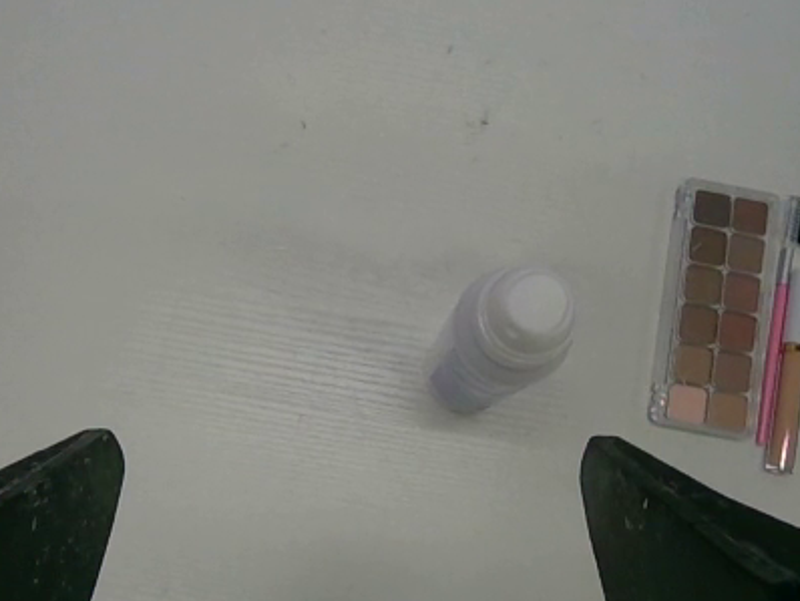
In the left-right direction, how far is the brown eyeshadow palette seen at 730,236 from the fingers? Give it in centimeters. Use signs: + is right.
18.8
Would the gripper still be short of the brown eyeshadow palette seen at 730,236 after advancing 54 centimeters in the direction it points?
Nope
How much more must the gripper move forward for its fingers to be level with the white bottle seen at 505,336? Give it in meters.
0.081
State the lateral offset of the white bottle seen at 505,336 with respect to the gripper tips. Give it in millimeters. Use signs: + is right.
45
